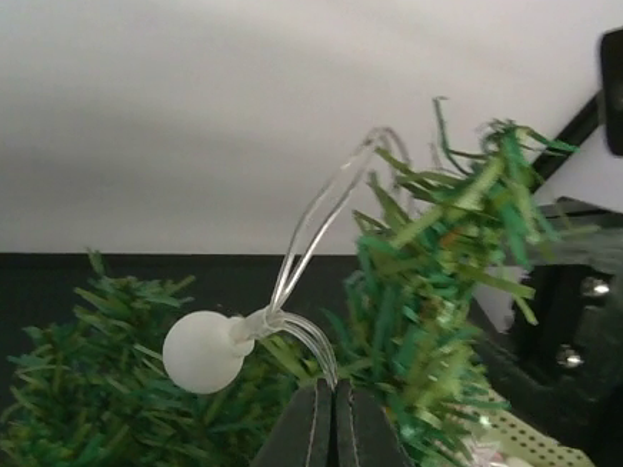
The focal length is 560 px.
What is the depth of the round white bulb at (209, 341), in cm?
10.9
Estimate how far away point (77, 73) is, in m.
0.451
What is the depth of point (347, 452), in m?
0.068
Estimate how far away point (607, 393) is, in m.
0.152
